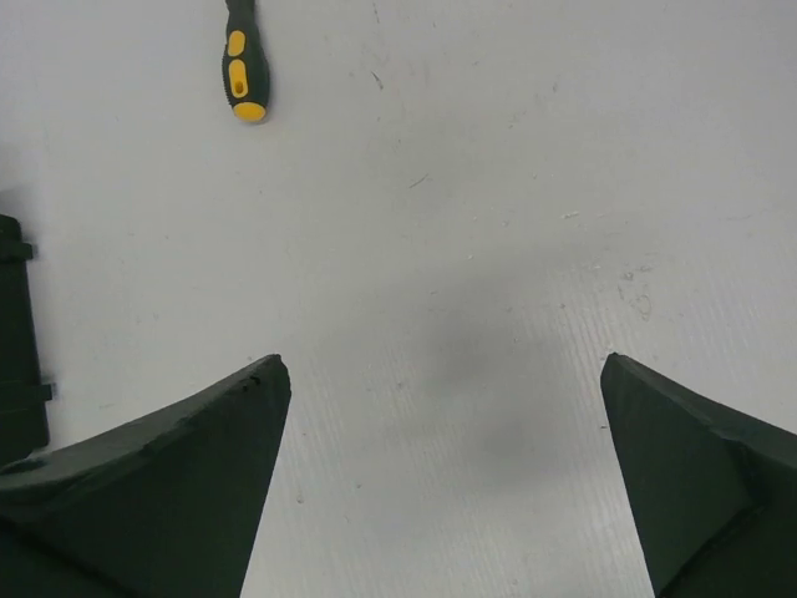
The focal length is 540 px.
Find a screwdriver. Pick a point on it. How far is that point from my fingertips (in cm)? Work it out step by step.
Where the fingertips would meet: at (446, 368), depth ≈ 14.9 cm
Screwdriver: at (247, 77), depth ≈ 30.8 cm
Forward = object depth - fingertip depth = 30.8 - 14.9 = 15.9 cm
Right of the fingertips ≈ -11.6 cm
Down from the fingertips ≈ -14.8 cm
Distance = √(forward² + right² + down²) = √(15.9² + (-11.6)² + (-14.8)²) = 24.6 cm
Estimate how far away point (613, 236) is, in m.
0.303
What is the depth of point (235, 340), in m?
0.319
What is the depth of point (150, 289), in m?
0.328
